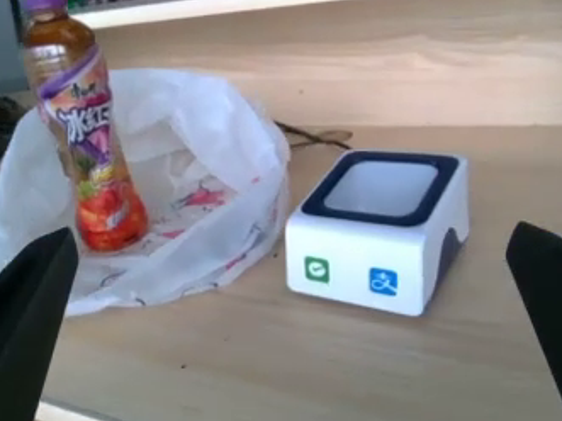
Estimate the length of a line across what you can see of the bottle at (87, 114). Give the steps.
True span ≈ 5.2 cm
Opposite edges: (49, 127), (110, 107)
Span in pixels = sqrt((110 - 49)^2 + (127 - 107)^2) = 64 px
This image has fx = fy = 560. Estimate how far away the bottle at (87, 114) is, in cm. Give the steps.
Depth = focal length * true span / span in pixels = 560 * 5.2 / 64 = 45.5 cm
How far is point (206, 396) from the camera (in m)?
0.336
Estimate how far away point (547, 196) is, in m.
0.471
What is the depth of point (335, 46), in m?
0.660
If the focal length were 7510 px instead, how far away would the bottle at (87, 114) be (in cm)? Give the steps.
Depth = focal length * true span / span in pixels = 7510 * 5.2 / 64 = 610.2 cm
